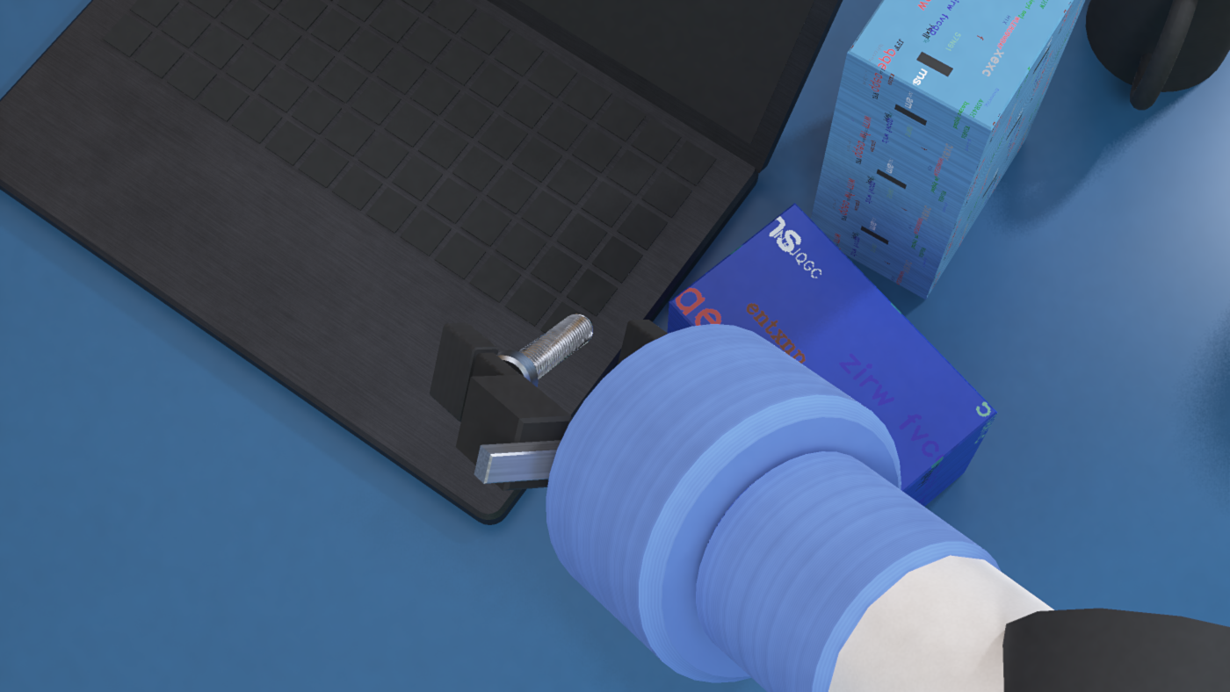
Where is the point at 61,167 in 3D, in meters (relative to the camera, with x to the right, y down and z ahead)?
(-0.246, -0.080, 0.866)

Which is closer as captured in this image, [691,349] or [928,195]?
[691,349]

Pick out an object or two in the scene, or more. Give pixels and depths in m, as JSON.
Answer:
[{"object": "mug", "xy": [1138, 35], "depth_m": 0.858}]

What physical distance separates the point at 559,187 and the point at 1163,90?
0.281m

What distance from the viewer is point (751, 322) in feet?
2.510

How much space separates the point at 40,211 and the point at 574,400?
9.94 inches

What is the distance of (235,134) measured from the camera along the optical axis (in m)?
0.871

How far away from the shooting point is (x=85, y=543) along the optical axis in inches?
32.16

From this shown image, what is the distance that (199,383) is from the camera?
842 millimetres

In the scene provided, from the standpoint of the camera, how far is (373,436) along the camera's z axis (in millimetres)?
821

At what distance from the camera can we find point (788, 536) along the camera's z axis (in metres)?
0.442

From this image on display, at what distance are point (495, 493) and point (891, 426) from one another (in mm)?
171

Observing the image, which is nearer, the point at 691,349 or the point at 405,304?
the point at 691,349

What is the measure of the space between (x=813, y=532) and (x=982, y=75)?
1.042ft

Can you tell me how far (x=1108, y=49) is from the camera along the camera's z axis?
2.901 feet

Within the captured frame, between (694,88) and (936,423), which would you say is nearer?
(936,423)

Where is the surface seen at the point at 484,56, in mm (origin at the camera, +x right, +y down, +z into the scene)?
(-59, -132, 885)

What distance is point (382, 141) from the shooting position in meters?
0.869
